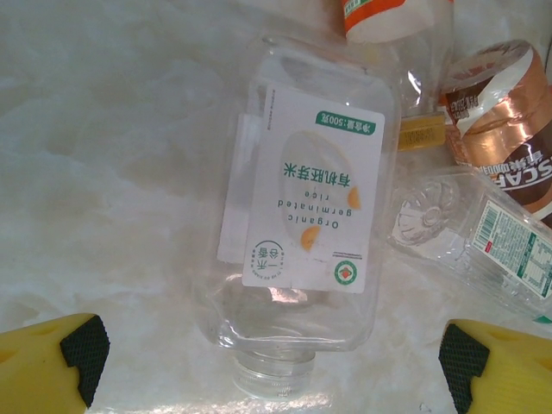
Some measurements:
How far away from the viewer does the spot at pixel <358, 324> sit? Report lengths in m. 0.159 metres
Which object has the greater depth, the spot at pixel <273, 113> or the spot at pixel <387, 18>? the spot at pixel <387, 18>
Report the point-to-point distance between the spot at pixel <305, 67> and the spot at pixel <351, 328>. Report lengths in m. 0.121 metres
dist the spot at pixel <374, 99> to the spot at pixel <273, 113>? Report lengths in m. 0.052 metres
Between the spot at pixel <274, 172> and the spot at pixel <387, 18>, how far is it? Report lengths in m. 0.107 metres
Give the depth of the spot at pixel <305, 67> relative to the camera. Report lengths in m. 0.151 metres
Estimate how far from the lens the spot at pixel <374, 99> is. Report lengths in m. 0.161 metres
